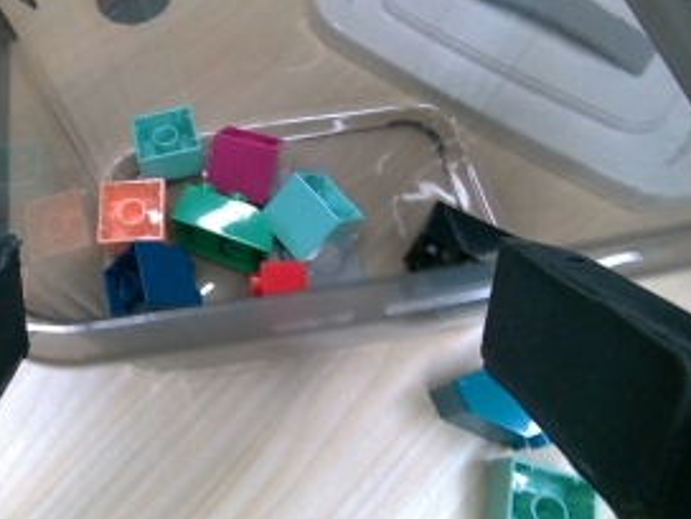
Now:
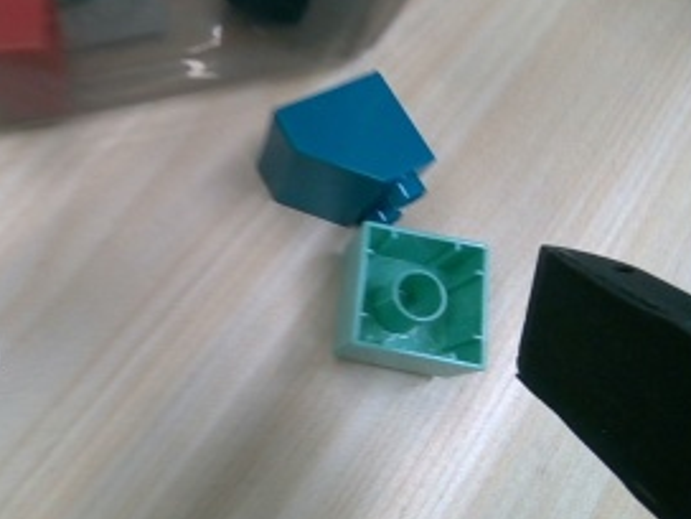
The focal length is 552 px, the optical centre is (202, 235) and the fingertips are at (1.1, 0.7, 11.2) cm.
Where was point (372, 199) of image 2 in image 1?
[514, 438]
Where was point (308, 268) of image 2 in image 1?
[466, 469]
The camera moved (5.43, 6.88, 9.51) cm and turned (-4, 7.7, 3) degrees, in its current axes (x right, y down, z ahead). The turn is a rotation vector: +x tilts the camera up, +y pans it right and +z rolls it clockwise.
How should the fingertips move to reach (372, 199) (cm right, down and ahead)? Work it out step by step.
In image 1: (514, 438)
Lens distortion: small
Corrected for the turn = (514, 438) rotated by (4, -7.7, -3) degrees = (425, 371)
Shift in y = 371 - 199 = 172 px
Pixels from centre = 371 - 235 = 136 px
Depth = (focal length * move down - pixels from centre * move ahead) / shift = (552 * 6.88 - 136 * 9.51) / 172 = (3797.76 - 1293.36) / 172 = 2504.4 / 172 = 14.6 cm
Right of the camera = (x - centre x) * depth / focal length = (372 - 202) * 14.6 / 552 = 4.5 cm
Down from the camera = (y - centre y) * depth / focal length = (199 - 235) * 14.6 / 552 = -1.0 cm
Offset = (right, down, depth) - fingertips = (4.5, -1.0, 14.6) - (1.1, 0.7, 11.2) = (3.4, -1.7, 3.4) cm
If I closed now, would that point be between the fingertips? no
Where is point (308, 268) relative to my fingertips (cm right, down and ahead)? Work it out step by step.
In image 1: (466, 469)
Lens distortion: small
Corrected for the turn = (466, 469) rotated by (4, -7.7, -3) degrees = (384, 403)
Shift in y = 403 - 268 = 135 px
Pixels from centre = 403 - 235 = 168 px
Depth = (focal length * move down - pixels from centre * move ahead) / shift = (552 * 6.88 - 168 * 9.51) / 135 = (3797.76 - 1597.68) / 135 = 2200.08 / 135 = 16.3 cm
Right of the camera = (x - centre x) * depth / focal length = (308 - 202) * 16.3 / 552 = 3.1 cm
Down from the camera = (y - centre y) * depth / focal length = (268 - 235) * 16.3 / 552 = 1.0 cm
Offset = (right, down, depth) - fingertips = (3.1, 1.0, 16.3) - (1.1, 0.7, 11.2) = (2.0, 0.3, 5.1) cm
If I closed now, would that point be between the fingertips? no
